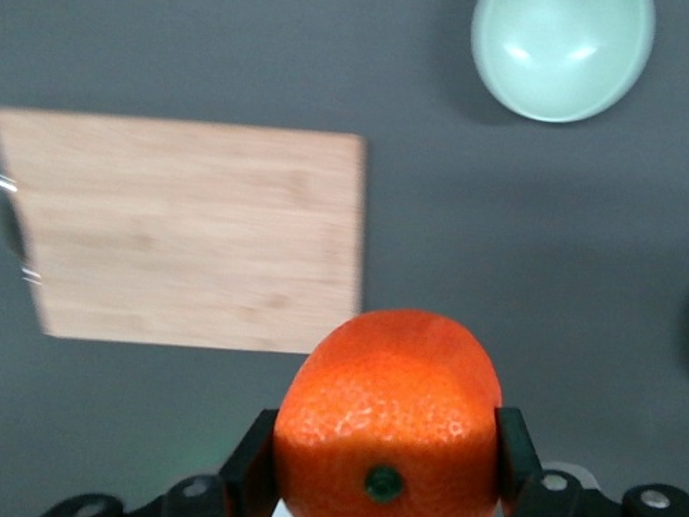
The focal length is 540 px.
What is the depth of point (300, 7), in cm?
45.4
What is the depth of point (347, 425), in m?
0.130
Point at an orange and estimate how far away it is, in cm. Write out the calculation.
Position in the image: (387, 434)
Opposite edges: (273, 436), (497, 442)
Size in the image = sqrt((497 - 273)^2 + (442 - 436)^2) = 224 px
True size ≈ 5.8 cm
Distance from the camera = focal length * true size / size in the image = 540 * 5.8 / 224 = 14.0 cm
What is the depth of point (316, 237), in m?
0.526
